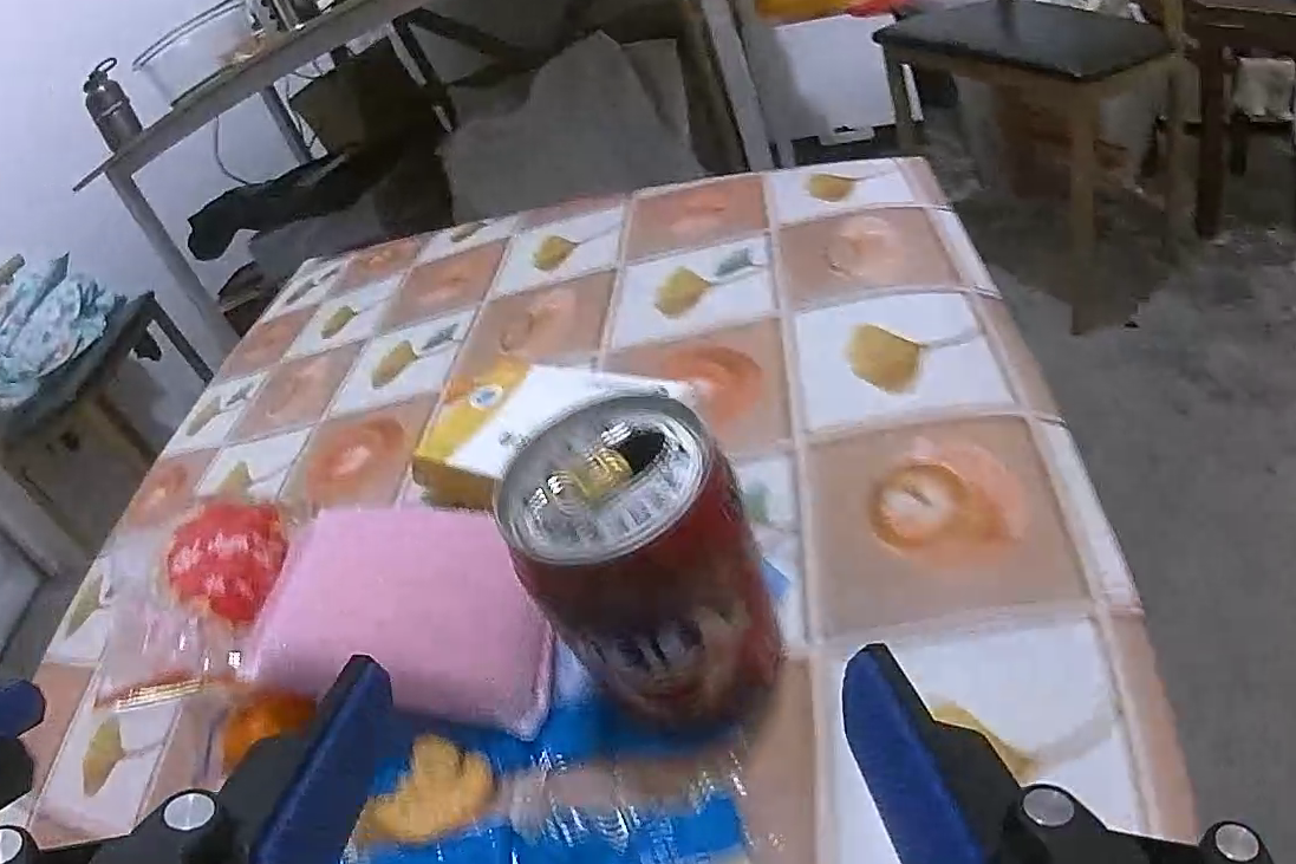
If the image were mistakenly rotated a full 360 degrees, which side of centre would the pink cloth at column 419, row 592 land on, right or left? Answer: Left
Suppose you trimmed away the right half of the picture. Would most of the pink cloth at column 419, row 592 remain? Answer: Yes
